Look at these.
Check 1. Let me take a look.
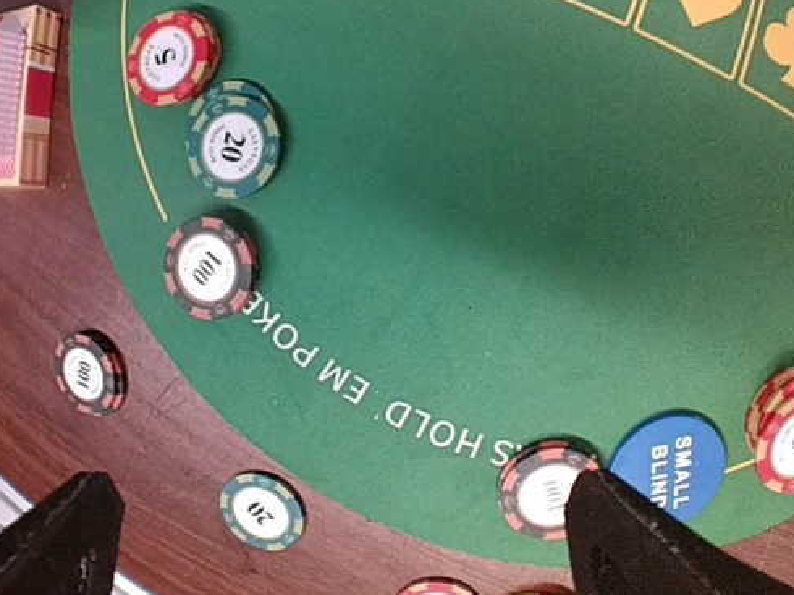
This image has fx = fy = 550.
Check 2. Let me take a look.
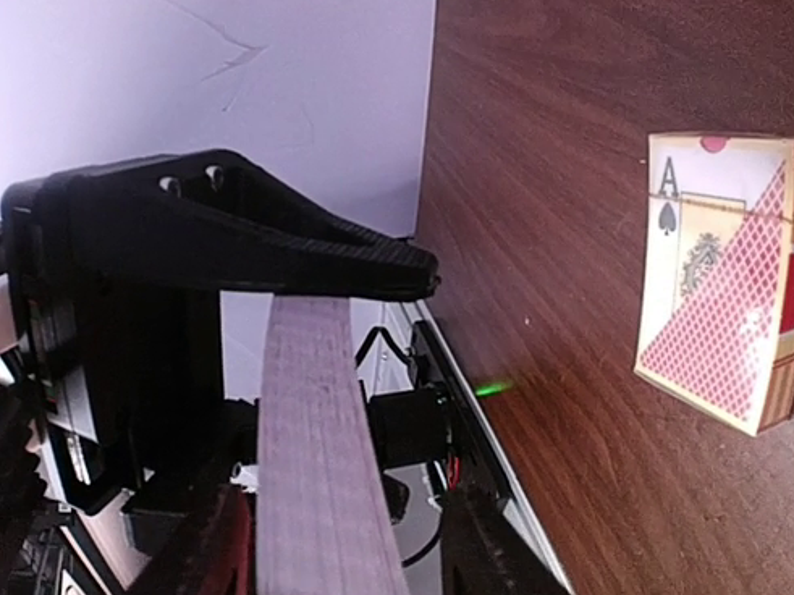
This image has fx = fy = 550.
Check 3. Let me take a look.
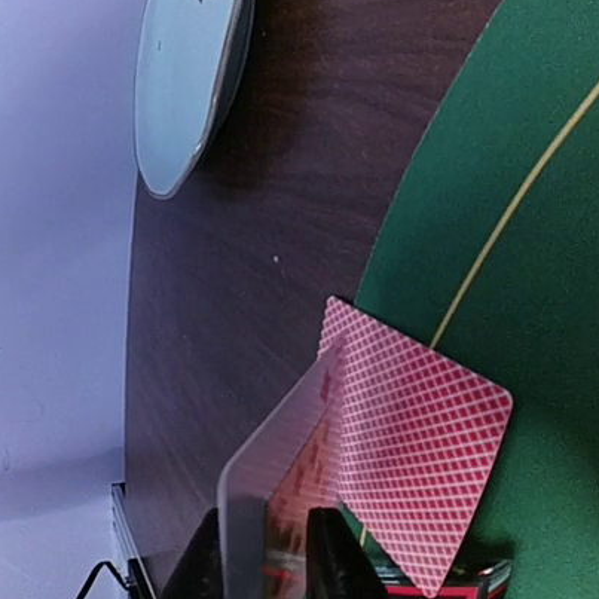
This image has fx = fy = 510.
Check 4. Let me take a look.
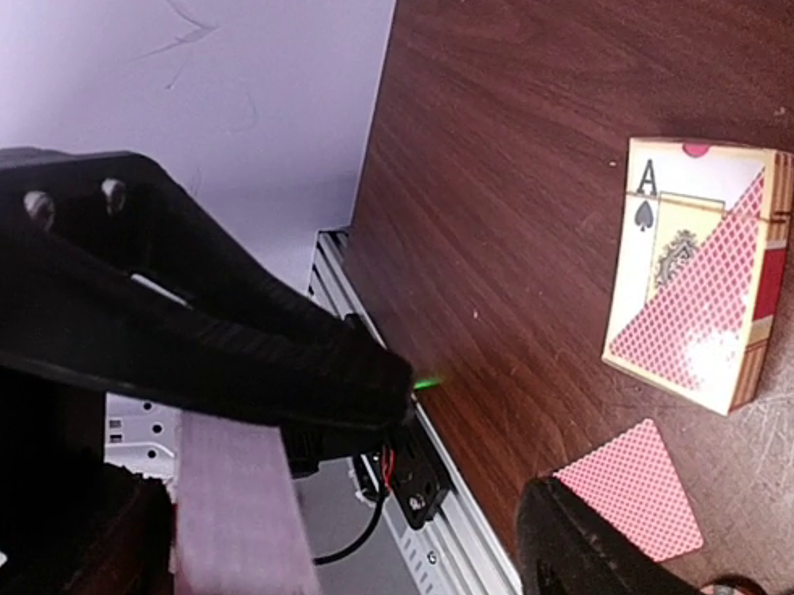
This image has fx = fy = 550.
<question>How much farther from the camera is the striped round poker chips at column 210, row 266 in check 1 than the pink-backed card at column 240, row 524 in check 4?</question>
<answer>15.8 cm</answer>
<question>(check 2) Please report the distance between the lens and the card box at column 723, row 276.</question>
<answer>14.2 cm</answer>
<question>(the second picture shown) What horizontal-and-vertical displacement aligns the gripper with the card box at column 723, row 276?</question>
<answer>12.1 cm to the right; 1.3 cm up</answer>
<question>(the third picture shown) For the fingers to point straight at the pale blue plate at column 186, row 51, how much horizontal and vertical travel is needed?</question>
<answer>5.4 cm to the left; 9.0 cm up</answer>
